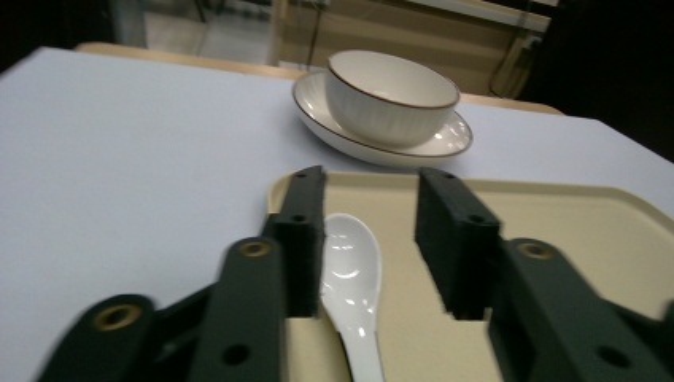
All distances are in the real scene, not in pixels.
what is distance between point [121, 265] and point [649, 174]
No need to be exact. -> Roughly 580 mm in a straight line.
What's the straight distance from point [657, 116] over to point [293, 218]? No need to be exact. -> roughly 1522 mm
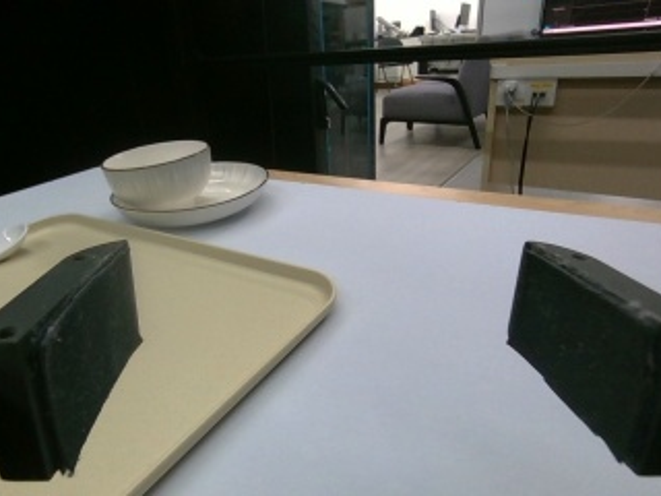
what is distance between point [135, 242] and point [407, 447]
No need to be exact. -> Roughly 330 mm in a straight line.
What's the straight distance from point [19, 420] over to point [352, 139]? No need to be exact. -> roughly 1994 mm
